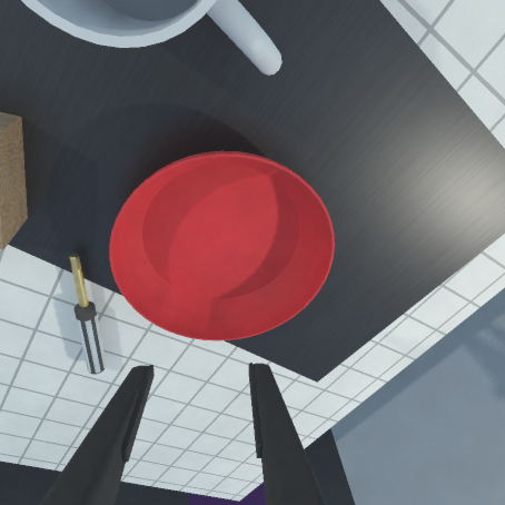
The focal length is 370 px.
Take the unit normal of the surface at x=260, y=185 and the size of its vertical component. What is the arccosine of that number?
around 0°
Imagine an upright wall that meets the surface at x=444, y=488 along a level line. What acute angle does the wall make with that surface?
around 0°
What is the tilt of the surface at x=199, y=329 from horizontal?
around 75°
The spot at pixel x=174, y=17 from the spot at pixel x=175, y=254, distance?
around 15 centimetres
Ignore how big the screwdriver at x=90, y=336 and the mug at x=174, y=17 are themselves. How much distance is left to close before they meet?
around 15 centimetres
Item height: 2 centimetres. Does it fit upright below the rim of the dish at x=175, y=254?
yes
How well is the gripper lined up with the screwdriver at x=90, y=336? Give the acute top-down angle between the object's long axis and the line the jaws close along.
around 85°
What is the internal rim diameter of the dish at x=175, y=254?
around 14 centimetres
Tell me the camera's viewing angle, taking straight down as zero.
around 35°
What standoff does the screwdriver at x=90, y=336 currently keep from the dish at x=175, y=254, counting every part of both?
around 3 centimetres
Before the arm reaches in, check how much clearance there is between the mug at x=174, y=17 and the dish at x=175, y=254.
around 5 centimetres
